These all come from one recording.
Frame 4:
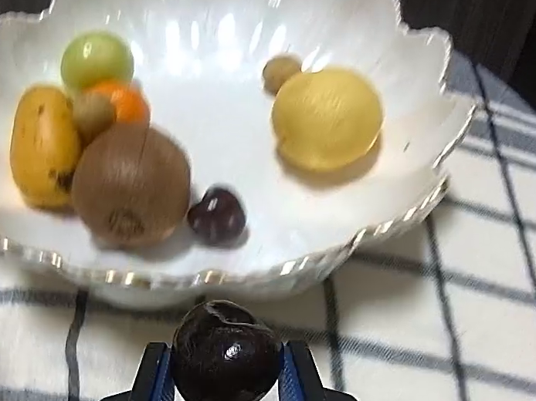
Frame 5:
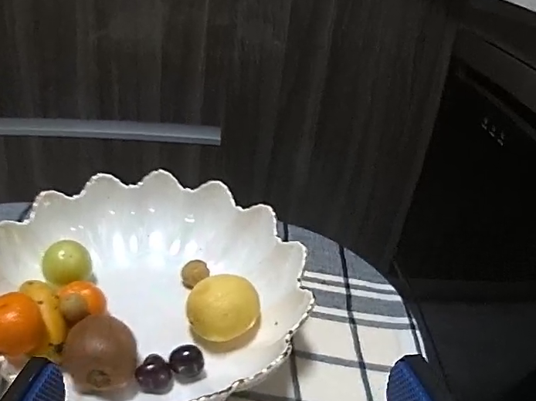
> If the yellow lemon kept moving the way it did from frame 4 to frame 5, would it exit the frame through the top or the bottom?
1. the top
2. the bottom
2
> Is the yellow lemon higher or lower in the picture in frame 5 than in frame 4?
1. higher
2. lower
2
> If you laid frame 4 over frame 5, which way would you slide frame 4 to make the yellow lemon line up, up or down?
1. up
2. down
2
